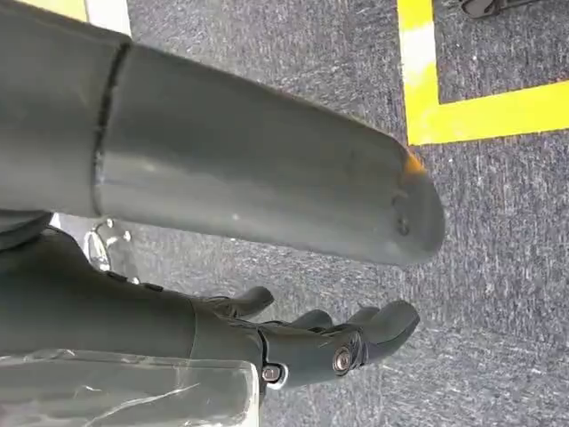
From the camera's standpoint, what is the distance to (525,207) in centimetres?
52.7

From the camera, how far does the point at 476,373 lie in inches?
24.63

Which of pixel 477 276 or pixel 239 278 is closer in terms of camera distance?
pixel 477 276

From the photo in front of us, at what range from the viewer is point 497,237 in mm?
565

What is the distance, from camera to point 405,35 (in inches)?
24.44

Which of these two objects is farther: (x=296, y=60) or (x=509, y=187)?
(x=296, y=60)

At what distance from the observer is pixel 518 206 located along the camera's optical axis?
1.755 feet

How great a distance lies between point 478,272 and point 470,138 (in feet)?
0.703

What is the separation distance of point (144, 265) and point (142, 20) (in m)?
0.909

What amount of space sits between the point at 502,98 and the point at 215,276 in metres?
0.934

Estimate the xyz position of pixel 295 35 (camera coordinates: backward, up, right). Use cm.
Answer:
(-80.3, 37.2, 2.4)

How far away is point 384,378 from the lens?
0.777 meters

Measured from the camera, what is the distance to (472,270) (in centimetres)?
60.2

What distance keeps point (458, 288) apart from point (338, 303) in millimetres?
285

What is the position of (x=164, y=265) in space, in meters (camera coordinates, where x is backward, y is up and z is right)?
(-1.477, -0.196, -0.448)

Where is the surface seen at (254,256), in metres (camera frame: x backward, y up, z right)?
(-1.042, -0.116, -0.078)

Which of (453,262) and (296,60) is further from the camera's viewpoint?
(296,60)

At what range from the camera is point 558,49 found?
46.7cm

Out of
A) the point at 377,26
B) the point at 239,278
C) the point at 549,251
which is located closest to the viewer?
the point at 549,251

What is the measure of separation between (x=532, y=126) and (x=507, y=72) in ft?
0.279

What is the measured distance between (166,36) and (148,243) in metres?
0.760

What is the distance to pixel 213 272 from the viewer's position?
3.982ft

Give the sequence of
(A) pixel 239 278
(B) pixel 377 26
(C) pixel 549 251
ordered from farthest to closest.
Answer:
(A) pixel 239 278 > (B) pixel 377 26 > (C) pixel 549 251
